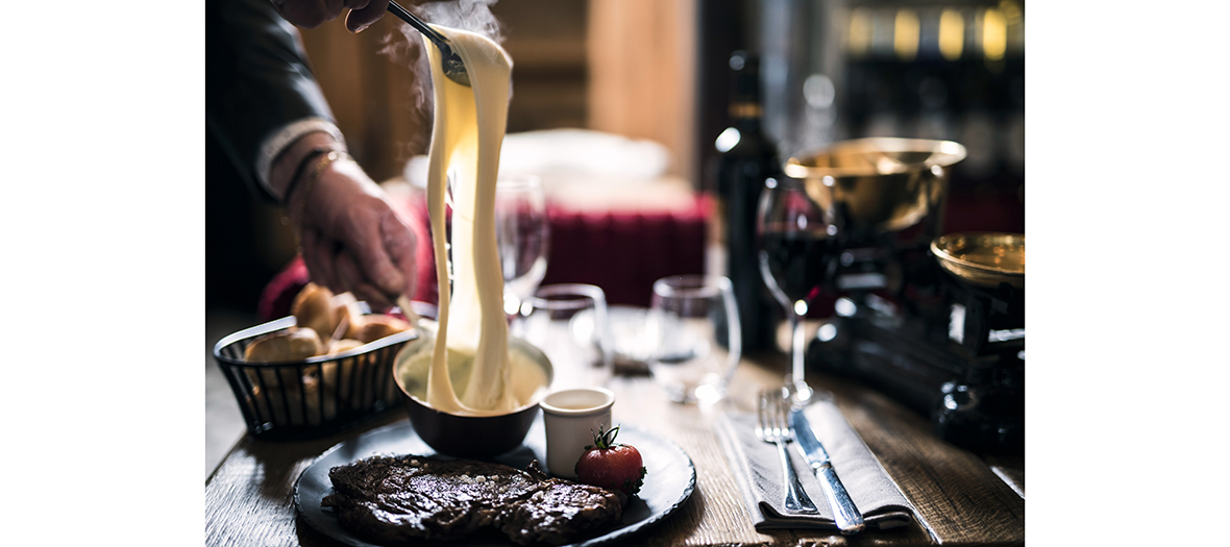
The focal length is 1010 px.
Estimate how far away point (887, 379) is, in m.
0.95
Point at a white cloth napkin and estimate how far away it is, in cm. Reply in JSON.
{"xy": [842, 460], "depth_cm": 77.2}
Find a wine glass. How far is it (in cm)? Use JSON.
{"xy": [796, 260], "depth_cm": 91.5}
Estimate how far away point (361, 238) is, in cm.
92.1
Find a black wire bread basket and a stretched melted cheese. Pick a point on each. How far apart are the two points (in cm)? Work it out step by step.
Black wire bread basket: pixel (310, 387), depth ~ 85.0 cm
Stretched melted cheese: pixel (472, 230), depth ~ 77.4 cm
Difference across the image ~ 19.4 cm
Depth difference = 85.0 - 77.4 = 7.6 cm
Straight-line distance = sqrt(difference across the image**2 + depth difference**2) = sqrt(19.4**2 + 7.6**2) = 20.8 cm
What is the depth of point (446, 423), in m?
0.77
